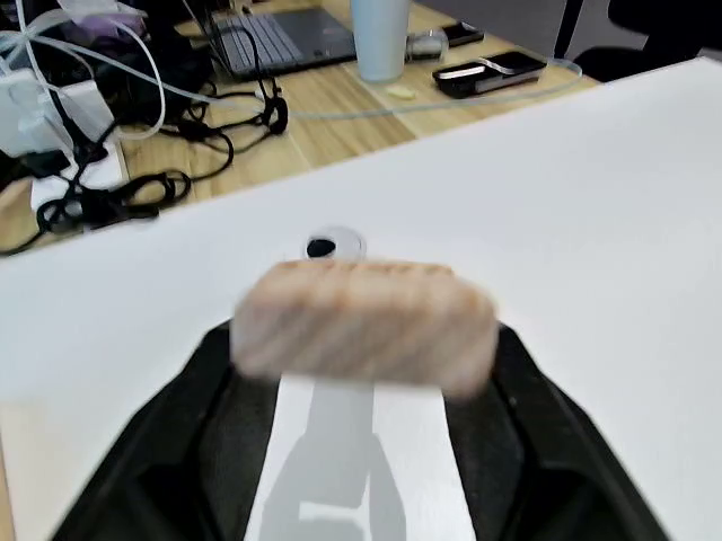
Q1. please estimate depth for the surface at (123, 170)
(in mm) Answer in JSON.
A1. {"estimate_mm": 377}

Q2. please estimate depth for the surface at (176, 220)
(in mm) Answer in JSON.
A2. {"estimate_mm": 335}

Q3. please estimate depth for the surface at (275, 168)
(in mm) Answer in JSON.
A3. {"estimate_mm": 388}

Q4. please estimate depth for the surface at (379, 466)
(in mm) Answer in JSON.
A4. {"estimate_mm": 199}

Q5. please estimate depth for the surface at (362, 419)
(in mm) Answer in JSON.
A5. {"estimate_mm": 215}

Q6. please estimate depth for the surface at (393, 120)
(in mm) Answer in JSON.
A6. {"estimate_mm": 442}

